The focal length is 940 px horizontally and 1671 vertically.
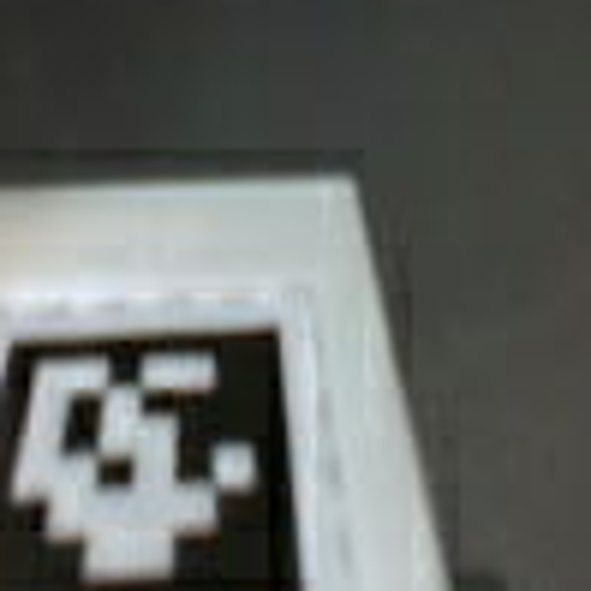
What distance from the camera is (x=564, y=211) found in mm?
173

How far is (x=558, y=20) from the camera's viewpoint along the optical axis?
0.537 ft

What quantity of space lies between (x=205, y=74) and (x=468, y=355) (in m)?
0.06

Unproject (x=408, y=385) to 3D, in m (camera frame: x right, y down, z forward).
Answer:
(0.021, 0.009, 0.178)

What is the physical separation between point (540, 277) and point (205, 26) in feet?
0.22

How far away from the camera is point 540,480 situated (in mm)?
186

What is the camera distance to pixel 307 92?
0.532 feet

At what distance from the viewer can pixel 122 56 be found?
157mm

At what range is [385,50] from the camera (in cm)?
16.2

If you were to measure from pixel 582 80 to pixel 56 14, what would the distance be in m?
0.09

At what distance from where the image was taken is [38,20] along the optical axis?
154mm

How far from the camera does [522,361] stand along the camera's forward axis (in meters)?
0.18

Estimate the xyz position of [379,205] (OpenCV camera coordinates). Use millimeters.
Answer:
(15, -9, 169)

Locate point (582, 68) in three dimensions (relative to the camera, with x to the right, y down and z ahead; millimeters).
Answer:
(50, -22, 166)

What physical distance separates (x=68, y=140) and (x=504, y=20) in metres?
0.08

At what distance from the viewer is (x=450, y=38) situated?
0.16 meters

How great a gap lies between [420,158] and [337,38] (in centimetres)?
2.0
